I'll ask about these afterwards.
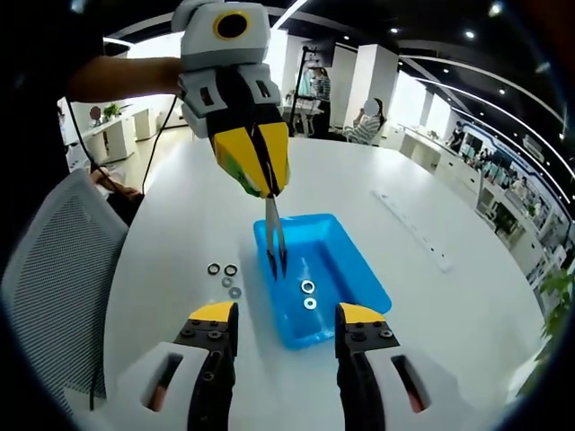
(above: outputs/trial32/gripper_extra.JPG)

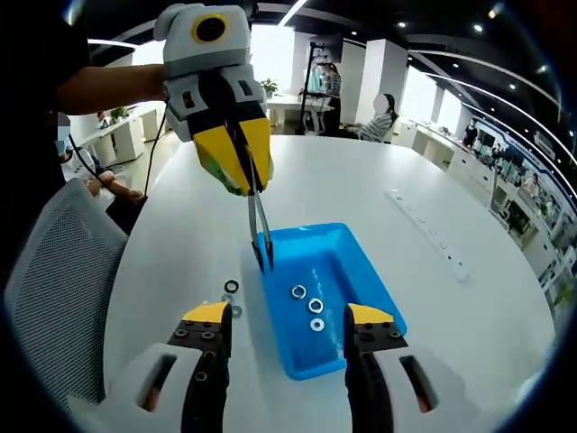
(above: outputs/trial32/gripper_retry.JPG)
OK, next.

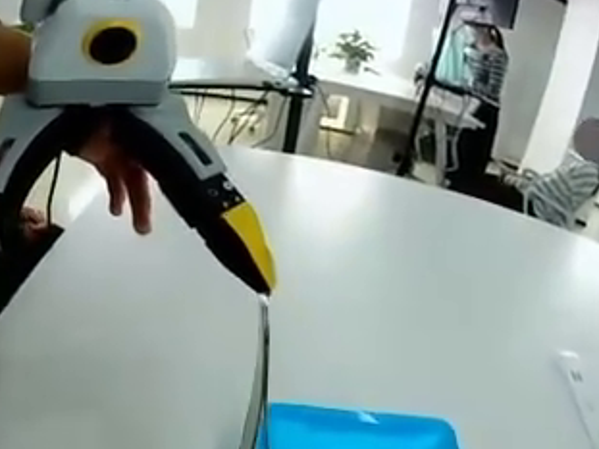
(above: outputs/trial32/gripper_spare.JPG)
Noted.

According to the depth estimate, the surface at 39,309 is 0.30 metres from the camera.
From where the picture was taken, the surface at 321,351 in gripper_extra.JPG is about 0.17 metres away.
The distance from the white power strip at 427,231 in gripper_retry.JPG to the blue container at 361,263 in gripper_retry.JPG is 0.25 metres.
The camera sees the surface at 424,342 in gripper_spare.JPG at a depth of 0.36 metres.
